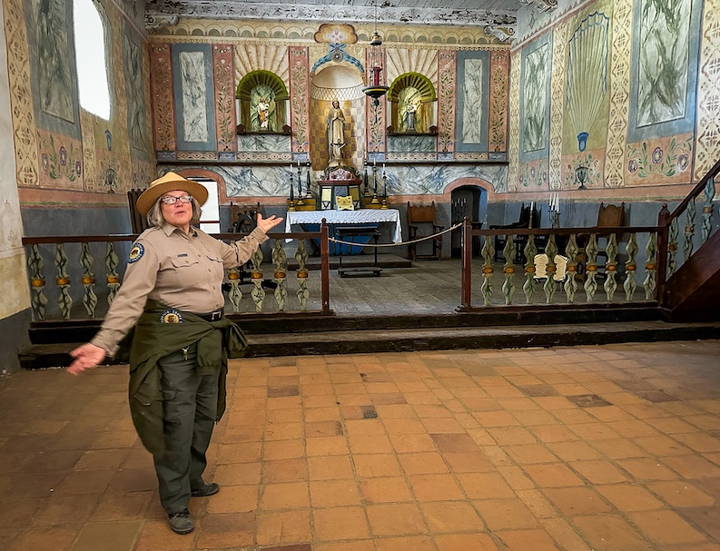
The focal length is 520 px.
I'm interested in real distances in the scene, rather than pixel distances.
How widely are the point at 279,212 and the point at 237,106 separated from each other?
2.52 metres

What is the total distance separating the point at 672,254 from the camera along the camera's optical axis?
6.22 m

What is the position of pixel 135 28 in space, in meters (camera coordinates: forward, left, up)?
(10.19, 4.38, 4.82)

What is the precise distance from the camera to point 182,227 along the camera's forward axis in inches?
104

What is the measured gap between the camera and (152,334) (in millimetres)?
2536

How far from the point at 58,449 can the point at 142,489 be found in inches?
34.7

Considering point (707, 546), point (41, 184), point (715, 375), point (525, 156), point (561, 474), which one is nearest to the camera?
point (707, 546)

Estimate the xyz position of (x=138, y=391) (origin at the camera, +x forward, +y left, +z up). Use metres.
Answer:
(2.49, 1.06, -0.55)

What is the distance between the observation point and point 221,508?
2.77m

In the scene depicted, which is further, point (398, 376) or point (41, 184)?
point (41, 184)

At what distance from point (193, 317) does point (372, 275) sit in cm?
647

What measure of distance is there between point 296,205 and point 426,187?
319 centimetres

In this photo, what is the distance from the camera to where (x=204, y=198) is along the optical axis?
9.47ft

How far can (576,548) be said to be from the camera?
2398 millimetres

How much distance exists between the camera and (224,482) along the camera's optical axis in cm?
302

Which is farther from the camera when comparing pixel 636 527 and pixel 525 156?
pixel 525 156

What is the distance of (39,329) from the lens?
209 inches

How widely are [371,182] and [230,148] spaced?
3.32m

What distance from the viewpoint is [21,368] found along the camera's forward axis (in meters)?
5.05

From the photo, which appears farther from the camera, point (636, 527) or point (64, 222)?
point (64, 222)

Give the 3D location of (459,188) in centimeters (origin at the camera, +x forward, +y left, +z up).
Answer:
(1309, -251, 219)

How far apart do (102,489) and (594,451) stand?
298 cm

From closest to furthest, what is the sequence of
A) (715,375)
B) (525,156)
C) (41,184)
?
(715,375) < (41,184) < (525,156)
